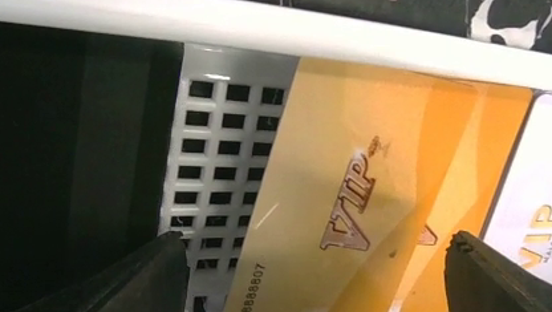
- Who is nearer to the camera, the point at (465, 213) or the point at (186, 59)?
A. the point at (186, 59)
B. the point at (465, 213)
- A
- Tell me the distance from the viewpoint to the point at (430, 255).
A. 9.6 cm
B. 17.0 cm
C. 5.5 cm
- B
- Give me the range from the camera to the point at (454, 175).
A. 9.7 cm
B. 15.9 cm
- B
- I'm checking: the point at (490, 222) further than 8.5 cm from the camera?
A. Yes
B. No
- A
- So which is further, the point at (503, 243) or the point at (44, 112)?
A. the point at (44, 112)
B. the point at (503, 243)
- B
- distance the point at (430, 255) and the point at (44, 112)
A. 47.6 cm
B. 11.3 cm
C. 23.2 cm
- B
